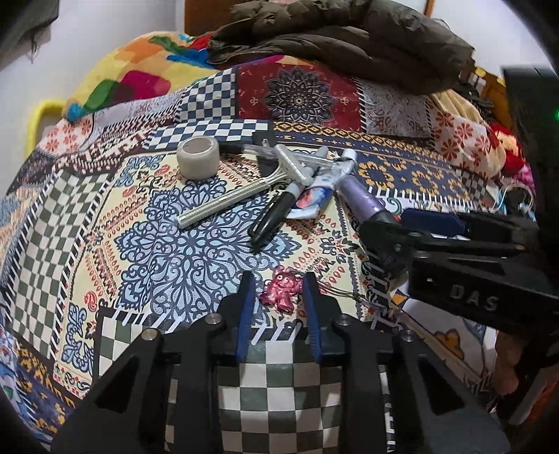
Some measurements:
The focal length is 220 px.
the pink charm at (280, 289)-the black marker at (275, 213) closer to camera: pink charm
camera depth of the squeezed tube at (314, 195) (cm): 16.2
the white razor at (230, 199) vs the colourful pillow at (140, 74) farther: colourful pillow
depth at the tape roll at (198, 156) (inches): 6.2
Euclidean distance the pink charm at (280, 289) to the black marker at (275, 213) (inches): 2.0
